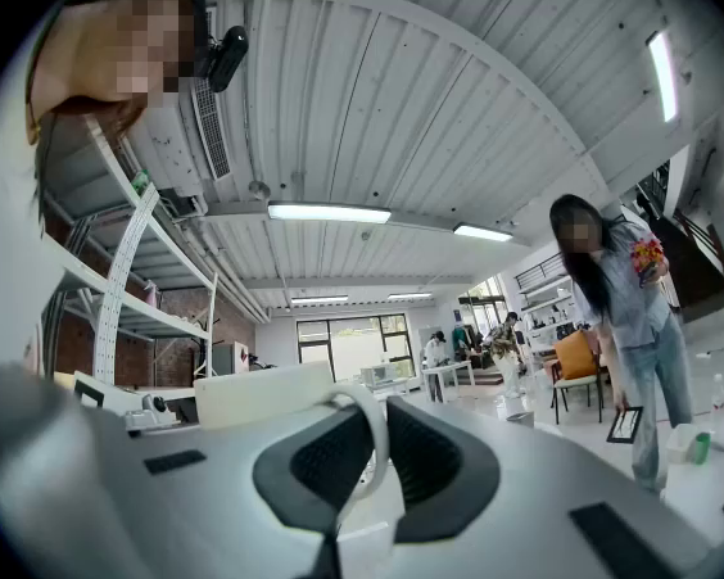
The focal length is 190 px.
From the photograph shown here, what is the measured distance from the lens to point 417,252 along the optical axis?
3548 mm

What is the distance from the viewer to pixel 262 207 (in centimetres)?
200.2

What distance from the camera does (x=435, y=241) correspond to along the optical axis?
10.750ft

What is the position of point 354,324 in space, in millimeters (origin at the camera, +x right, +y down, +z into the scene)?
(-210, 1008, 5554)

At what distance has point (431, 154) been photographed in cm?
172.6

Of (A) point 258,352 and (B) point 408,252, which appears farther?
(A) point 258,352

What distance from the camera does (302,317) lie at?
211.67 inches

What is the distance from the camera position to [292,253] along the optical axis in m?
3.13

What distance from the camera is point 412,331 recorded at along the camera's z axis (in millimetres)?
5196

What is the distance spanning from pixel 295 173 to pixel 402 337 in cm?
483.1

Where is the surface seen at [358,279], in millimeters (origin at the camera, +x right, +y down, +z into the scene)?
(-71, -226, 4224)

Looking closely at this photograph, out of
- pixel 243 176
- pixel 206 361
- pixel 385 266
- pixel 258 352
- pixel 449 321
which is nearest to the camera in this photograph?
pixel 206 361

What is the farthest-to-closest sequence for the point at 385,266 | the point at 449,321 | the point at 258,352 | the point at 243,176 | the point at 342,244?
1. the point at 449,321
2. the point at 258,352
3. the point at 385,266
4. the point at 342,244
5. the point at 243,176

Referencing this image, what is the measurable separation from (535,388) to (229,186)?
5450 mm

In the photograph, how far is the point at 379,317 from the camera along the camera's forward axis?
5.61 meters

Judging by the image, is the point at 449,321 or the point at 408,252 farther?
the point at 449,321

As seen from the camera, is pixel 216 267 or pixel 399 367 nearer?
pixel 216 267

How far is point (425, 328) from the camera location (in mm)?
5209

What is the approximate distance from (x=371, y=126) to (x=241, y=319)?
4500mm

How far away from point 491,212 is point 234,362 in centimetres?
418.0

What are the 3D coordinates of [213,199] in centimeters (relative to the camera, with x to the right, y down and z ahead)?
(-170.6, -104.1, 185.5)

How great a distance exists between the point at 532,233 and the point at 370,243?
3.40 meters

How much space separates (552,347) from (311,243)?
15.181ft
